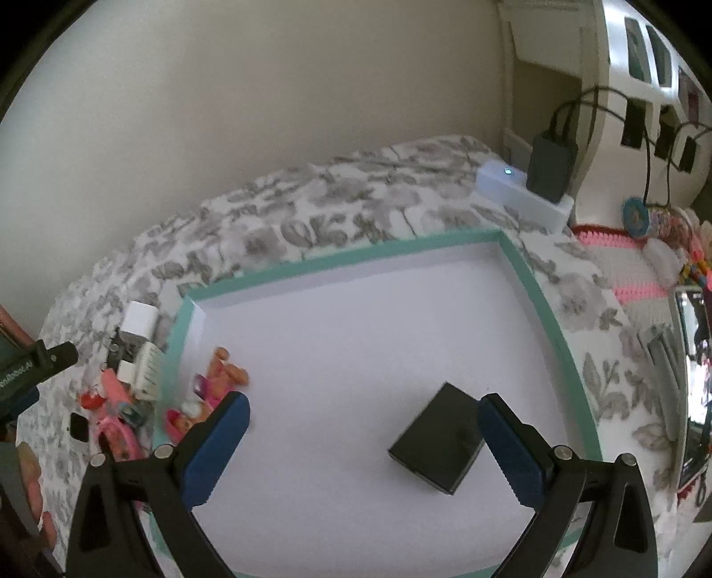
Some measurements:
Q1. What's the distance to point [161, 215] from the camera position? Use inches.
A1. From where the picture was taken, point [161, 215] is about 17.1 inches away.

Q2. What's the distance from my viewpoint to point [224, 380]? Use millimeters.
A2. From where the picture was taken, point [224, 380] is about 167 millimeters away.

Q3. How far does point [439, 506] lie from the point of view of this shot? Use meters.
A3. Relative to the camera, point [439, 506] sits at a depth of 0.125 meters.

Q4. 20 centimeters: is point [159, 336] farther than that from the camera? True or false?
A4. true

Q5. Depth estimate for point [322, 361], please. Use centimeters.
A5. Point [322, 361] has a depth from the camera of 19.3 centimeters.

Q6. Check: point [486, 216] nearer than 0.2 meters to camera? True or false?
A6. false

